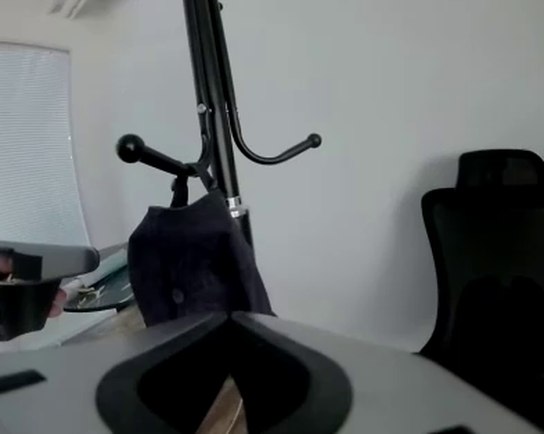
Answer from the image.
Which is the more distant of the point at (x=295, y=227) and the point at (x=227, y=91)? point at (x=295, y=227)
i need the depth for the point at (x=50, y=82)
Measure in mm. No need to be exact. 868
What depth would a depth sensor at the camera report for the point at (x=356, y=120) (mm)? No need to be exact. 721
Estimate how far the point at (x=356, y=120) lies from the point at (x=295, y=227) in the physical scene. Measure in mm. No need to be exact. 483
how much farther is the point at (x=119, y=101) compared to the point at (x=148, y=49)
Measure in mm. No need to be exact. 195
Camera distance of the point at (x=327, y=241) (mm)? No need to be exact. 877
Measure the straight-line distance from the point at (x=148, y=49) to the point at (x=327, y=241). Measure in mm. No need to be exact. 1537
